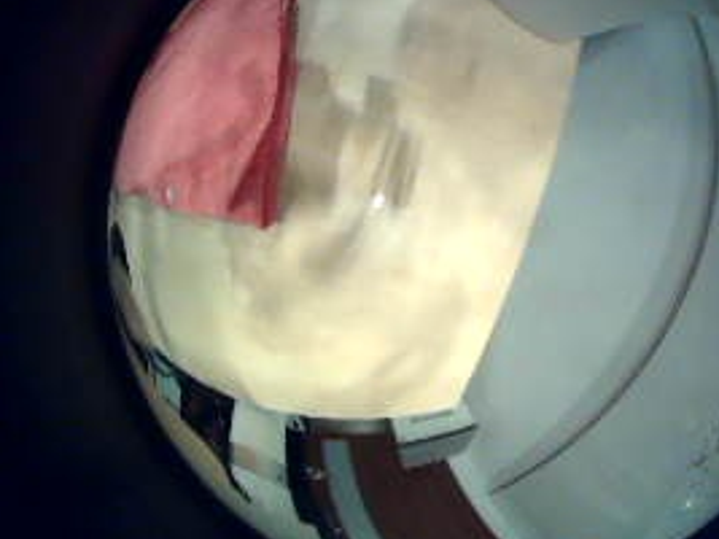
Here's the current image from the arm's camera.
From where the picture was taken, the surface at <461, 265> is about 0.179m away.
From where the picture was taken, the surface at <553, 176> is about 0.402m away.
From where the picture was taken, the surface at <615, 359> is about 0.219m away.
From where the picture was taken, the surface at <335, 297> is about 0.199m away.
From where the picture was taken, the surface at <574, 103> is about 0.249m away.
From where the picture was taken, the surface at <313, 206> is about 0.164m away.
